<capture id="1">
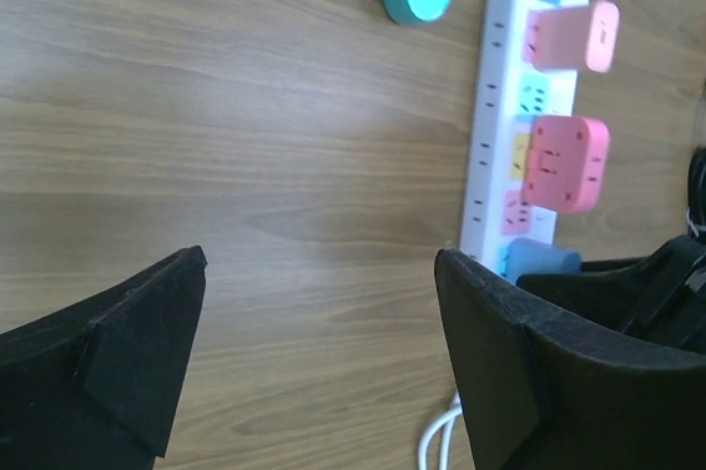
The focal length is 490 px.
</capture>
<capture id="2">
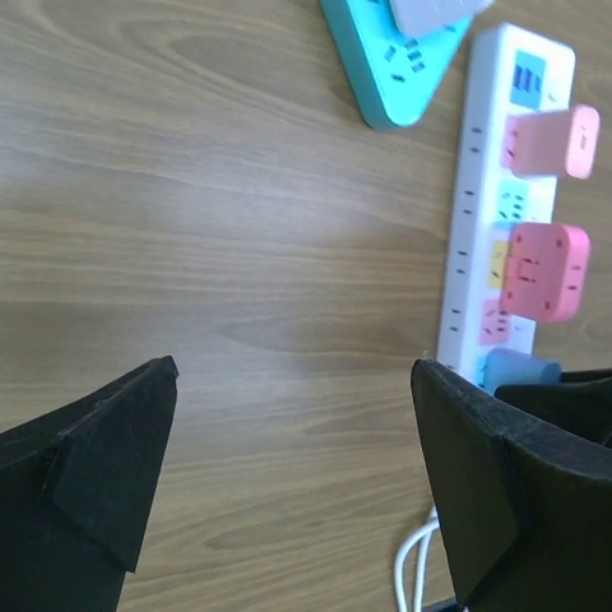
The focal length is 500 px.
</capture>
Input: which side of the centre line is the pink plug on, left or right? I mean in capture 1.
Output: right
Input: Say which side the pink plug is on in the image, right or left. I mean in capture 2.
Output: right
